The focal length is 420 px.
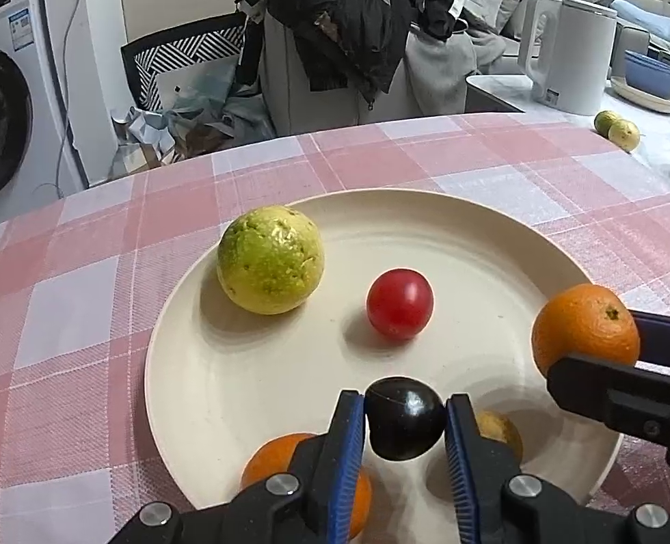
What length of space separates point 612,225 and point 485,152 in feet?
0.409

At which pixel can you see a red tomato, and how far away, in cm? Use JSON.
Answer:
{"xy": [400, 303], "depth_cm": 17.1}

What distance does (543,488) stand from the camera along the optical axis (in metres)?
0.068

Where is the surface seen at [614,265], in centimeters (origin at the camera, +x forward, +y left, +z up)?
(21.5, -16.9, 0.6)

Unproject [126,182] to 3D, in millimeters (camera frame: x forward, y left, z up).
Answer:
(335, 187, 80)

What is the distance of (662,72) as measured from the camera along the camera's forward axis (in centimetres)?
67.0

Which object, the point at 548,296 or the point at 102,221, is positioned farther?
the point at 102,221

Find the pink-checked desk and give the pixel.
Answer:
(27,346)

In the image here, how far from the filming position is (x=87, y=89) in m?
0.984

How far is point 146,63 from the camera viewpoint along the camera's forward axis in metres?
1.372

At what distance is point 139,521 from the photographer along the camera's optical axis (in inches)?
2.64

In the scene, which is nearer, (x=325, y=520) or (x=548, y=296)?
(x=325, y=520)

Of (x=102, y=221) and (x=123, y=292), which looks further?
(x=102, y=221)

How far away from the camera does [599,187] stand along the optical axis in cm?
28.4

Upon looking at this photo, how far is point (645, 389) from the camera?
0.087 meters

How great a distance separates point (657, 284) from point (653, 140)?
602 millimetres

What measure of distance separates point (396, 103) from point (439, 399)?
1.047 meters

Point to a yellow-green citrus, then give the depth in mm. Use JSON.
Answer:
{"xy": [270, 260], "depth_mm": 171}

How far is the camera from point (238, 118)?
4.577 feet

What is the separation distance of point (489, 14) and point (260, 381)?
133.7 centimetres

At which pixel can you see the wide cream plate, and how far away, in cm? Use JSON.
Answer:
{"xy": [197, 360], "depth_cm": 17.7}
